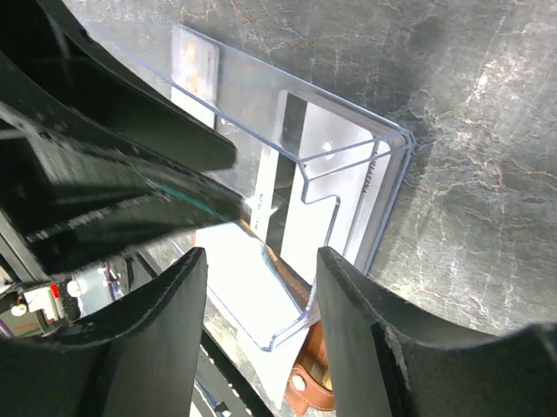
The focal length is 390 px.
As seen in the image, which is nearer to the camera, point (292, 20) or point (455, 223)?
point (455, 223)

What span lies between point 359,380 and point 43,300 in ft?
5.20

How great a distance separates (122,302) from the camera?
0.298ft

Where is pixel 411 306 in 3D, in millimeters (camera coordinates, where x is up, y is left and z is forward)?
(-23, -31, 91)

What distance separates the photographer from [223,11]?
22.5 cm

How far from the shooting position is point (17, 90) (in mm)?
107

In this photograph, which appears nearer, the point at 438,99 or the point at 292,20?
the point at 438,99

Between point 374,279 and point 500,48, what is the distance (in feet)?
0.37

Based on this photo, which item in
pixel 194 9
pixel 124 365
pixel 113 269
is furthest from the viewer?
pixel 113 269

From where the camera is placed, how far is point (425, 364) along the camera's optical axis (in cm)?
5.0

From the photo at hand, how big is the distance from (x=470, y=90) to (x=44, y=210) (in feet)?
0.51

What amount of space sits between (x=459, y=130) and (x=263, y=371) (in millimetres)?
225

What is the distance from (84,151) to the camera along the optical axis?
12.1 centimetres

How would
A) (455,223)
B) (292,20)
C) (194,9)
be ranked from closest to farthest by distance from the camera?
1. (455,223)
2. (292,20)
3. (194,9)

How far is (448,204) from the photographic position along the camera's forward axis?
154mm

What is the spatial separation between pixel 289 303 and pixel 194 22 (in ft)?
0.62

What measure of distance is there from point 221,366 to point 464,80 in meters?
0.34

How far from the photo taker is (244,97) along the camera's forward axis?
232 mm

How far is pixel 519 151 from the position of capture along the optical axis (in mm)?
131

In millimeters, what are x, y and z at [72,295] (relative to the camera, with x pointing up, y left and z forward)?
(-215, 508, 948)

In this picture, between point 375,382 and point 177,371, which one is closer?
point 375,382

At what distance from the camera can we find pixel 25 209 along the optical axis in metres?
0.13

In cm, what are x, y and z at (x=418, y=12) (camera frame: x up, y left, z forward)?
(7.0, -5.0, 14.2)
